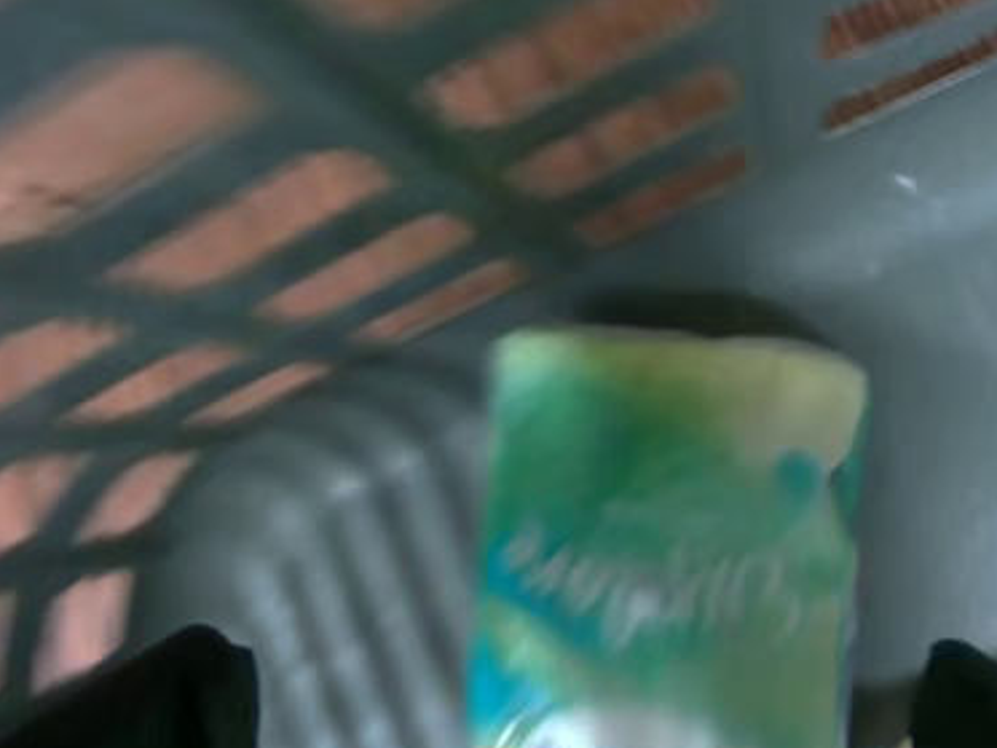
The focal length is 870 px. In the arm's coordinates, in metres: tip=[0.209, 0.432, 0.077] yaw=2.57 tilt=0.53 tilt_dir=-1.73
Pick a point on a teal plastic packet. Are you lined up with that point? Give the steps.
Teal plastic packet: pixel (671, 558)
Spot straight below the gripper: (612, 623)
Gap right in the image ≈ 0.007 m
Gap up in the image ≈ 0.009 m
Image right, in the arm's axes = (cos(yaw), sin(yaw)) = (cos(2.57), sin(2.57)) = (-0.841, 0.541)
Image up, in the arm's axes = (-sin(yaw), cos(yaw)) = (-0.541, -0.841)
Move = gap right × image right + gap up × image up = 0.007 × (-0.841, 0.541) + 0.009 × (-0.541, -0.841) = (-0.011, -0.004) m
Target = tip + move = (0.209, 0.432) + (-0.011, -0.004) = (0.198, 0.428) m
Length of the move = √((-0.011)² + (-0.004)²) = 0.012 m
Lined up (within 0.02 m)? 0.012 < 0.02, so yes
